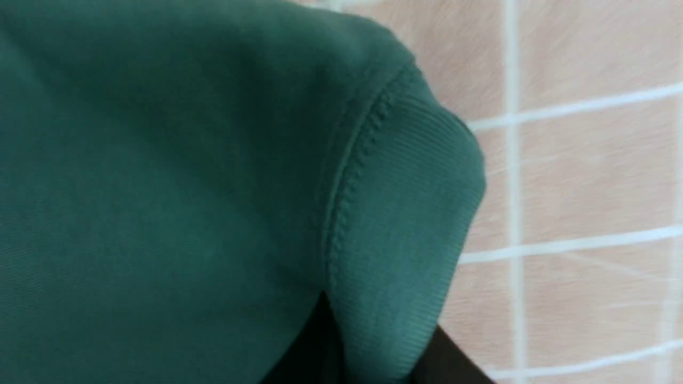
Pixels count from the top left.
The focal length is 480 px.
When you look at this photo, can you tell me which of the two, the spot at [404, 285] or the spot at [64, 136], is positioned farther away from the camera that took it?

spot at [64, 136]

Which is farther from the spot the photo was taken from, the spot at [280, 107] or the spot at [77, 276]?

spot at [77, 276]

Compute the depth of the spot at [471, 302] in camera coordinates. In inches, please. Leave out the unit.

5.8

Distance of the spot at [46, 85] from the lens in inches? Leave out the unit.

5.2

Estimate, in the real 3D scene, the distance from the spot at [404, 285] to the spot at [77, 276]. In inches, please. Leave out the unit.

4.2

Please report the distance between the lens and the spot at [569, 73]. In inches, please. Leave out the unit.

5.1

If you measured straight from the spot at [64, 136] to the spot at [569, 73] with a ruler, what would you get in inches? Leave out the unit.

5.5

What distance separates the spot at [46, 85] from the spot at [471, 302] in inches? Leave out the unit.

5.3

